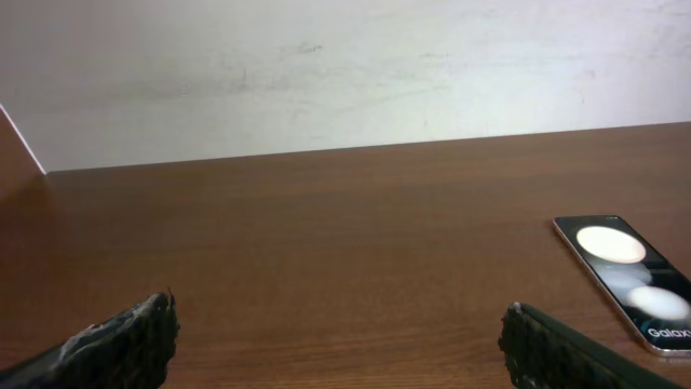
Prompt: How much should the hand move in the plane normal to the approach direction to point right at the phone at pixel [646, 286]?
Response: right by 25.7 cm, down by 12.9 cm

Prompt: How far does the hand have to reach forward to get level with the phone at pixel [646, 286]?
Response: 16.2 cm

